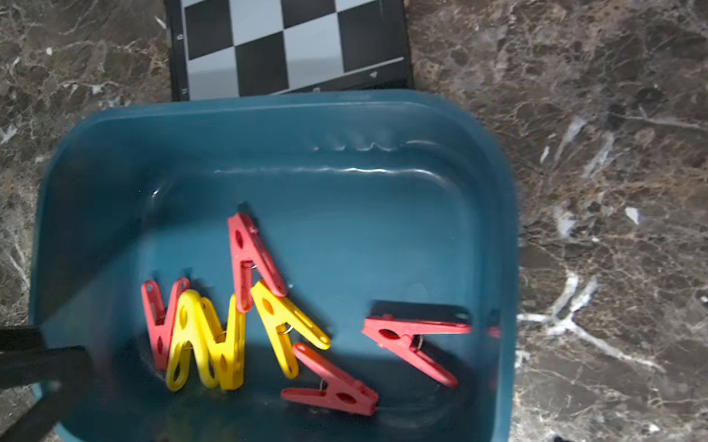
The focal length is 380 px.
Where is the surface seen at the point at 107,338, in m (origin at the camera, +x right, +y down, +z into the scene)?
(-0.156, 0.070, 0.236)

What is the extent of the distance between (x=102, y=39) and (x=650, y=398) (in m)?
0.411

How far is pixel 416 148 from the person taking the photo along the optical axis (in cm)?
20.4

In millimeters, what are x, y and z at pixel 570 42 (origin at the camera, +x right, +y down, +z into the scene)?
(114, -87, 202)

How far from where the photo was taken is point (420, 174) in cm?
21.4

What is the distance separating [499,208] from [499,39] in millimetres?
114

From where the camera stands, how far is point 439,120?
0.155 m

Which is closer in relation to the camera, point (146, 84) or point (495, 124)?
point (495, 124)

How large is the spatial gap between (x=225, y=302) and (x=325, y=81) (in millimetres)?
142

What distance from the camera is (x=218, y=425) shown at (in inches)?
8.24

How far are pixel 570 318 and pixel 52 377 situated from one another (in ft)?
0.752

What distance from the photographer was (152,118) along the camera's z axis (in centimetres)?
19.2

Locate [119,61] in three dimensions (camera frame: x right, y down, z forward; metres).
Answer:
(-0.174, -0.110, 0.287)

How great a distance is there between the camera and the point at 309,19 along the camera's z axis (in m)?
0.212

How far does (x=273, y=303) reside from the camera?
221mm

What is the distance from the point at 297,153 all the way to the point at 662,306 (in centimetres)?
20.3

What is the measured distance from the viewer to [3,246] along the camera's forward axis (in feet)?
1.008

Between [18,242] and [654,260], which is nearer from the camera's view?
[654,260]

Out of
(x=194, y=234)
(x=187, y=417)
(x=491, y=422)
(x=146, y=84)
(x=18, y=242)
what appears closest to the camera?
(x=491, y=422)

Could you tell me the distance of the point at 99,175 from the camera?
0.738ft

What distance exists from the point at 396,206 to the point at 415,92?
0.075 metres

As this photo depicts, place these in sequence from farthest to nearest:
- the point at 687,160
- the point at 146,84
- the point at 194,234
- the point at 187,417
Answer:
the point at 146,84 → the point at 194,234 → the point at 187,417 → the point at 687,160

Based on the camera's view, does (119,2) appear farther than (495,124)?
Yes
